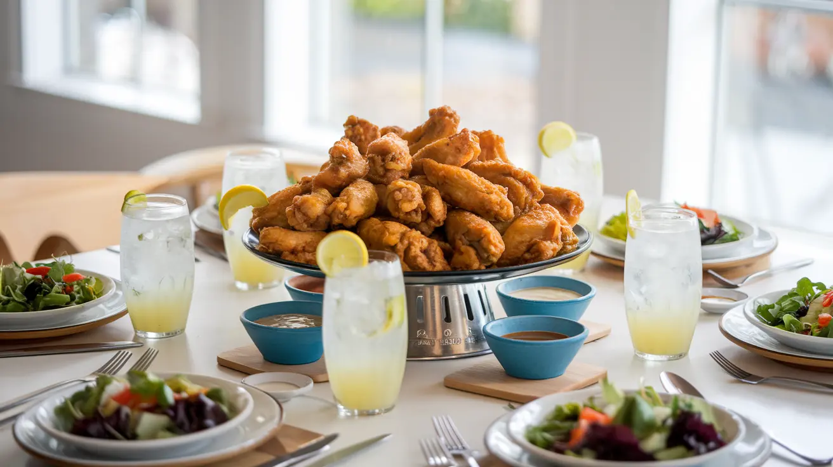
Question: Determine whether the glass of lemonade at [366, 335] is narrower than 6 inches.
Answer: yes

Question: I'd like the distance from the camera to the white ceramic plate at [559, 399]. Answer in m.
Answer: 1.290 meters

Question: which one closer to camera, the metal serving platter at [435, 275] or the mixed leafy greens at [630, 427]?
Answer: the mixed leafy greens

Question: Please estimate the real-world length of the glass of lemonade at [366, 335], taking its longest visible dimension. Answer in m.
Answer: 0.151 meters

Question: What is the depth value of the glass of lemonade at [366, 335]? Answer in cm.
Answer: 133.0 centimeters

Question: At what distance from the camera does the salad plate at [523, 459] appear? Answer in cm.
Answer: 122.2 centimeters

